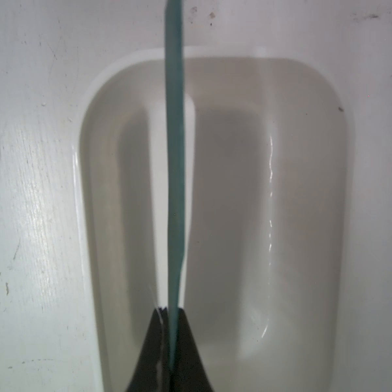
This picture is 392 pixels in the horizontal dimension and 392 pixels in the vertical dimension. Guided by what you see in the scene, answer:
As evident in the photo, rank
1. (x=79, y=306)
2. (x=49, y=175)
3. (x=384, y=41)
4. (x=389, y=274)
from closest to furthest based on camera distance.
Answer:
1. (x=49, y=175)
2. (x=79, y=306)
3. (x=384, y=41)
4. (x=389, y=274)

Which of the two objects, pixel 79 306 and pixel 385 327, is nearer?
pixel 79 306

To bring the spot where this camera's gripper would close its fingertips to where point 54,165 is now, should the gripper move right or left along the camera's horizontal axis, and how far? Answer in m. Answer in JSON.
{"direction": "left", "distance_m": 0.100}

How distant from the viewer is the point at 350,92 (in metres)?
0.215

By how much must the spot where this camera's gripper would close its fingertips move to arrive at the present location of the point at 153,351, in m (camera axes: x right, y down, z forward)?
(0.000, -0.004, -0.026)

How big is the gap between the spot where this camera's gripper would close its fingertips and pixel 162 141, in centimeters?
12.4

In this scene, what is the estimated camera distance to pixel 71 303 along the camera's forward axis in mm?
179

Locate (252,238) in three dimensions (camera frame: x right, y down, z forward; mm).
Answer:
(49, 36, 209)

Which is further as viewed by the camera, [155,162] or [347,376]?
[347,376]

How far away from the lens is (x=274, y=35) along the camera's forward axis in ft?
0.625

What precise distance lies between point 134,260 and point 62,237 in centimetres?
6.3

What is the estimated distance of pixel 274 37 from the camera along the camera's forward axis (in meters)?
0.191

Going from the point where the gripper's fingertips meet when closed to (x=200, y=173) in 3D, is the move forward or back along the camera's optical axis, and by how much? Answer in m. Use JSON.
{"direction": "forward", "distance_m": 0.094}

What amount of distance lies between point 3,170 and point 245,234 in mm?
208

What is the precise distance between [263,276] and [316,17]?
21.2 centimetres

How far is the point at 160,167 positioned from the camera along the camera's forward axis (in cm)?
17.9

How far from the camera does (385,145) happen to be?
0.232m

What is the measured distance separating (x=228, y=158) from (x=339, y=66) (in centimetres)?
12.2

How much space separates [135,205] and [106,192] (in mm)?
25

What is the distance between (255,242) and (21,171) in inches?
8.11

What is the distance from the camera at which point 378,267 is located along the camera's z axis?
25.2 cm

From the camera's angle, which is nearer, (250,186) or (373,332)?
(250,186)

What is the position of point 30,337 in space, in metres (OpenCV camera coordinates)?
(-0.146, 0.117, 0.174)

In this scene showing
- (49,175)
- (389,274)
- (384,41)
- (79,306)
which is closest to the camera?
(49,175)

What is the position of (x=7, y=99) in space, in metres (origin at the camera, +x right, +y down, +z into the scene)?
(-0.142, -0.068, 0.146)

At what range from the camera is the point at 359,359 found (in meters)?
0.264

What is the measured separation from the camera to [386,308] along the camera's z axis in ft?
0.860
